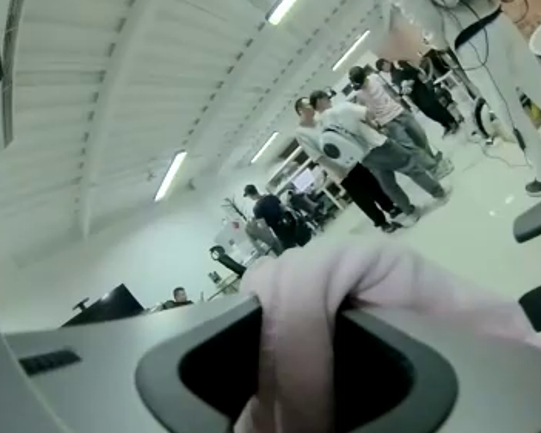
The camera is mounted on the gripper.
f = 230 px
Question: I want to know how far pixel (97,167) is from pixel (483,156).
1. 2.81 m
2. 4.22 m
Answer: 2. 4.22 m

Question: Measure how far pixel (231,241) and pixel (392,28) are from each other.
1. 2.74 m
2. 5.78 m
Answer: 2. 5.78 m

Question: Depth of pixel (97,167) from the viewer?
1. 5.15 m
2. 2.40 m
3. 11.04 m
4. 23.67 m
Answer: 2. 2.40 m

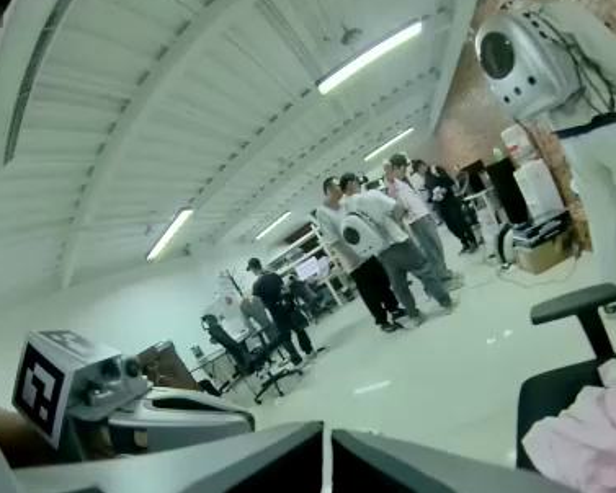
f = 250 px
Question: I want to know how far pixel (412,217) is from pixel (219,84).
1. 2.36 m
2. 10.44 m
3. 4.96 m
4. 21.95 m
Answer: 1. 2.36 m

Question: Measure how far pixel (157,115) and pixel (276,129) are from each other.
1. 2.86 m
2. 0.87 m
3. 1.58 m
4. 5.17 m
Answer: 3. 1.58 m

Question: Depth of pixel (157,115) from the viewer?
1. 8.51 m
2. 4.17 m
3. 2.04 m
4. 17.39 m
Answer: 3. 2.04 m

